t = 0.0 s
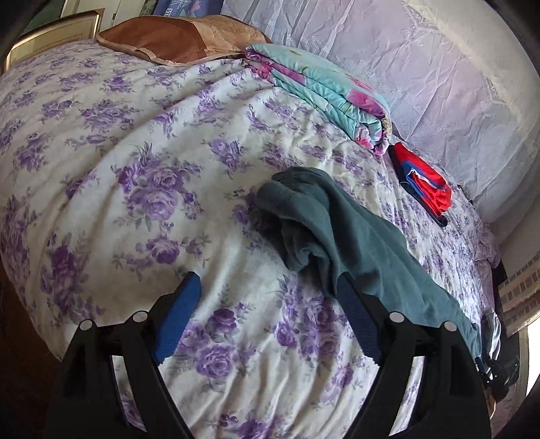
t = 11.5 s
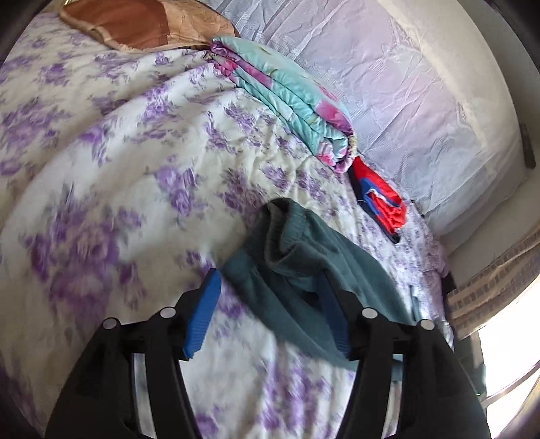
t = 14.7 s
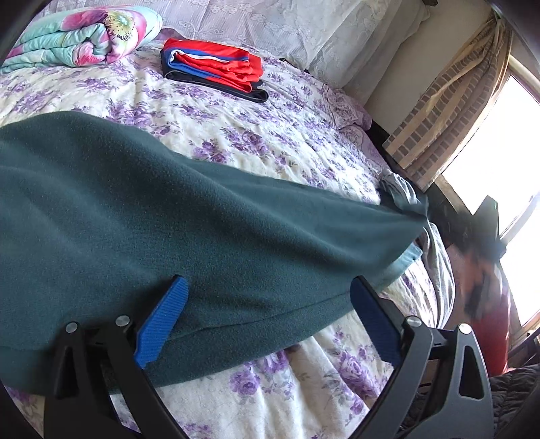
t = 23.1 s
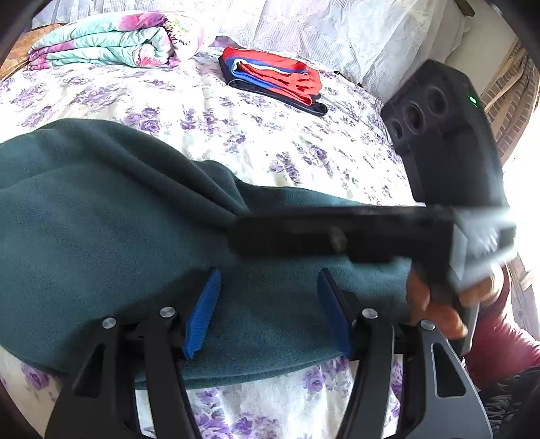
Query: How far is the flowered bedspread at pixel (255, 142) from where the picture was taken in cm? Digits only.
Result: 22.4
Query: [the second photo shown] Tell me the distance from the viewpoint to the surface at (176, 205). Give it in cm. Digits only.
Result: 13.2
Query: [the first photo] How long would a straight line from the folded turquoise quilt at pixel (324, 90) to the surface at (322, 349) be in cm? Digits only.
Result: 50.5
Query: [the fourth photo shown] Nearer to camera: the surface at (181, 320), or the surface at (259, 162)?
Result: surface at (181, 320)
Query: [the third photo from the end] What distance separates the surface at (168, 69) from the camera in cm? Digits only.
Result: 21.7
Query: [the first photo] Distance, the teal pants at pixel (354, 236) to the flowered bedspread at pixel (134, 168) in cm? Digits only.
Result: 18.0
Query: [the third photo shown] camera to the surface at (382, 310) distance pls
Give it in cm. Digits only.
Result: 7.3
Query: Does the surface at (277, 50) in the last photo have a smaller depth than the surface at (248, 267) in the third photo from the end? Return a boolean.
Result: False
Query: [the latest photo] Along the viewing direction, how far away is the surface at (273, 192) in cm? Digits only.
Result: 15.4
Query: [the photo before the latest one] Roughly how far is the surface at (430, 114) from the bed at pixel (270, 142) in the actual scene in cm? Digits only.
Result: 79.0
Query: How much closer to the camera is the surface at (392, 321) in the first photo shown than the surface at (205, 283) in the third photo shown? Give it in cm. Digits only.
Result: 4.2
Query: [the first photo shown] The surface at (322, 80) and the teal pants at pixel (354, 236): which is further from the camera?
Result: surface at (322, 80)
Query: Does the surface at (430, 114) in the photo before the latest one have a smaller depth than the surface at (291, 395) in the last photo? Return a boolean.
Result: False
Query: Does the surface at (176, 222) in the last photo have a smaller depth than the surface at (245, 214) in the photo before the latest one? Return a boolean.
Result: True
